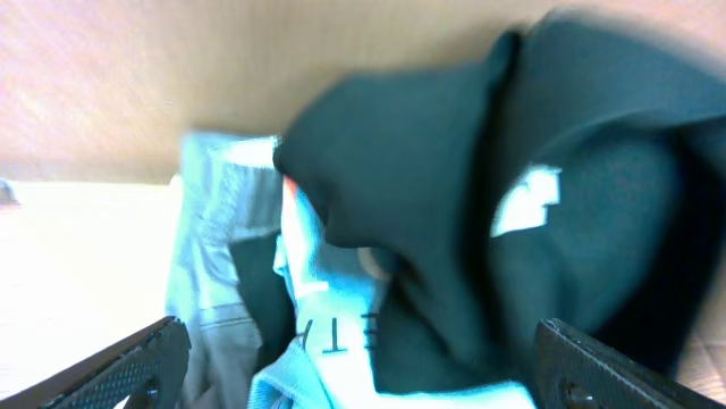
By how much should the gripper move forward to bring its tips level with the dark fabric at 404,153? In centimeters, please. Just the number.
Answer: 5.4
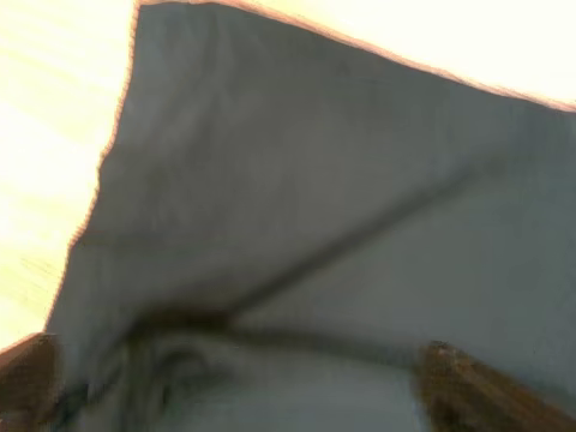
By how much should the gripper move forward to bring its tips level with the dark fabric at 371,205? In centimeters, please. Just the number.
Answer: 15.1
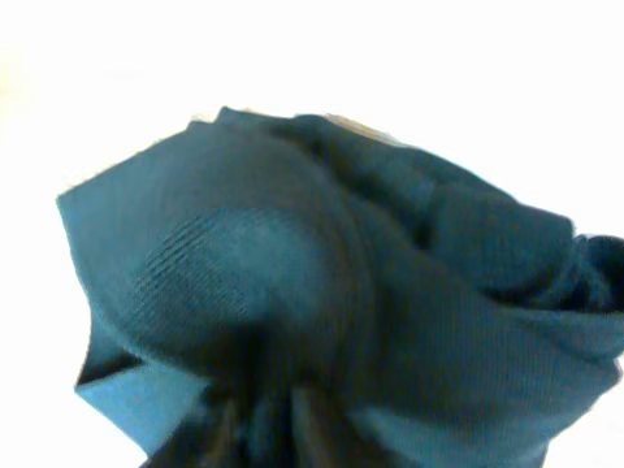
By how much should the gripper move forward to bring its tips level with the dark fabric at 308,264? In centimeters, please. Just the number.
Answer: 1.8
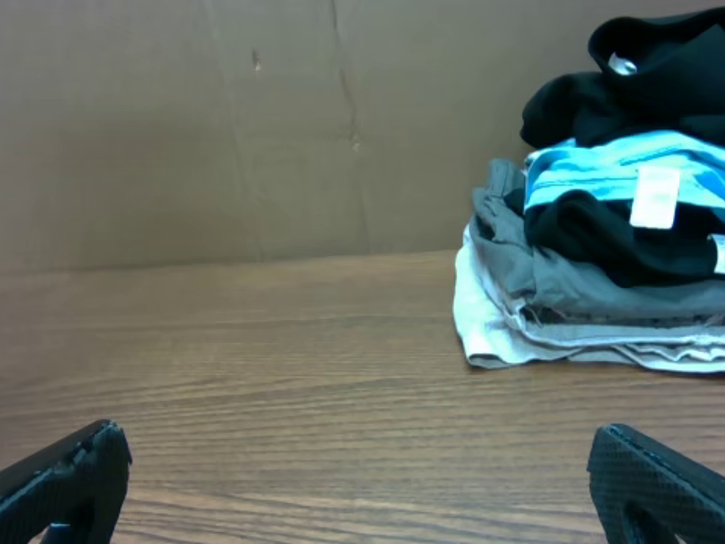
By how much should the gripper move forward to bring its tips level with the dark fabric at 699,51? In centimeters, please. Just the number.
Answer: 34.6
